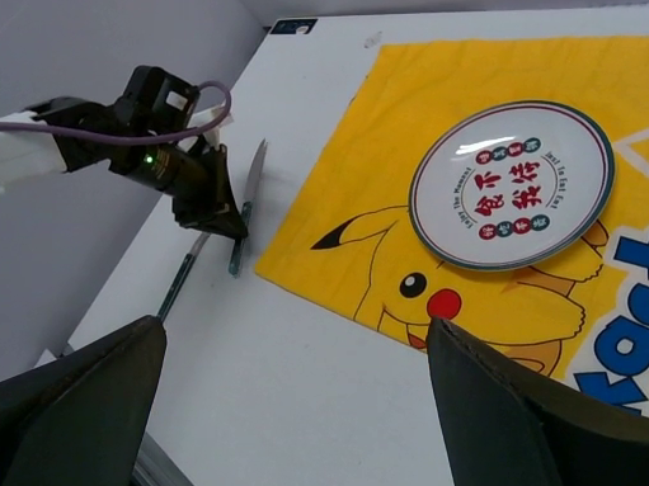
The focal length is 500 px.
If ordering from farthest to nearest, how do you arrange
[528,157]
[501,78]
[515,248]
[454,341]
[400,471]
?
[501,78], [528,157], [515,248], [400,471], [454,341]

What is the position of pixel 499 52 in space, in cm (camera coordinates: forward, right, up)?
(62.2, 21.4, 23.2)

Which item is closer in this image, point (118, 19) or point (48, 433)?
point (48, 433)

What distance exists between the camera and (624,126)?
490 millimetres

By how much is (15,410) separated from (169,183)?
513 mm

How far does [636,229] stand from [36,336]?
882 mm

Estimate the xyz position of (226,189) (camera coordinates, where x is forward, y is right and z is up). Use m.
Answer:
(0.646, -0.126, 0.068)

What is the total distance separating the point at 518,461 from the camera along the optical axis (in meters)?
0.083

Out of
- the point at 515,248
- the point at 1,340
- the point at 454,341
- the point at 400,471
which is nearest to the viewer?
the point at 454,341

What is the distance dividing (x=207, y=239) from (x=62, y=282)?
29.8cm

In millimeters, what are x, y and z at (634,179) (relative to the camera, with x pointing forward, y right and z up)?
(458, 283, 58)

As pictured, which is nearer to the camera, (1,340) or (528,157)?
(528,157)

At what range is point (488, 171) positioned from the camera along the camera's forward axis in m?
0.543

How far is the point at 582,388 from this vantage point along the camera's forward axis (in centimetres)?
40.0

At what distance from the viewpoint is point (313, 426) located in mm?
513

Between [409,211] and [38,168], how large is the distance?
0.372m

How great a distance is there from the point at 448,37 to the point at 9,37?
619 mm

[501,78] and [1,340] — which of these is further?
[1,340]

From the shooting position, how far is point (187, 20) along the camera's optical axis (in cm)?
89.8

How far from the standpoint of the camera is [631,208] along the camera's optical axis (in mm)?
447

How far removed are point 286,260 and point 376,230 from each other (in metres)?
0.129

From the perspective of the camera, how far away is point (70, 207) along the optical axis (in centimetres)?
82.7

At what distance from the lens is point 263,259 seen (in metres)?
0.669
